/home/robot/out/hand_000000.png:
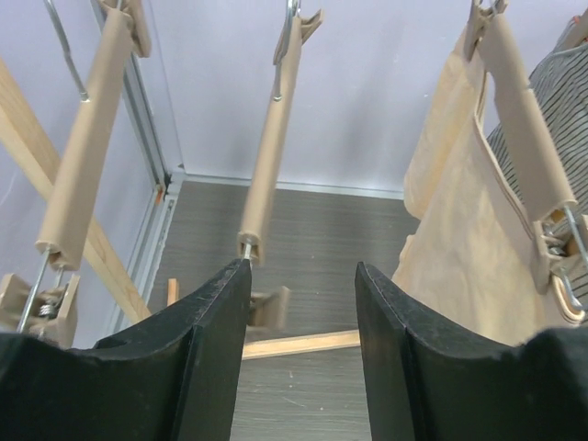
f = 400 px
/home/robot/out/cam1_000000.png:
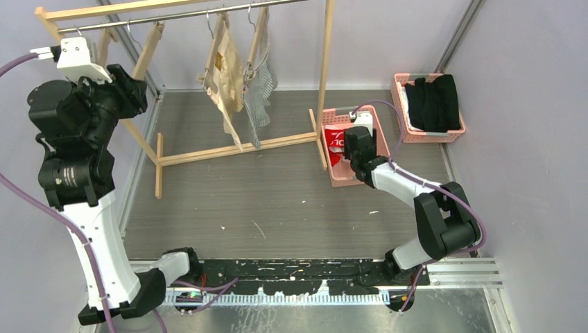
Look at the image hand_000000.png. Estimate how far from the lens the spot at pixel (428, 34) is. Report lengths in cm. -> about 58.3 centimeters
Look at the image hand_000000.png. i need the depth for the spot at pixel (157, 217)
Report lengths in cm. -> about 79.6 centimeters
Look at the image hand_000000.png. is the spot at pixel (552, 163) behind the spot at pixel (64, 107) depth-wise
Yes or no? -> no
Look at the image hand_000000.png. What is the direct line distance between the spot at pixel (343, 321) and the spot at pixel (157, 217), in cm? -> about 41.5 centimeters
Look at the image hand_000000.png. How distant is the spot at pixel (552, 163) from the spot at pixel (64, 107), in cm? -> about 52.9 centimeters
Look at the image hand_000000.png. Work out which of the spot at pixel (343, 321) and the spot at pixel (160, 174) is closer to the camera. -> the spot at pixel (343, 321)
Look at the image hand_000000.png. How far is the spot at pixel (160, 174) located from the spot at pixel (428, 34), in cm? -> about 56.5 centimeters
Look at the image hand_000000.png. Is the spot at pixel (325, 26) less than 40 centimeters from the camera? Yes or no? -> no
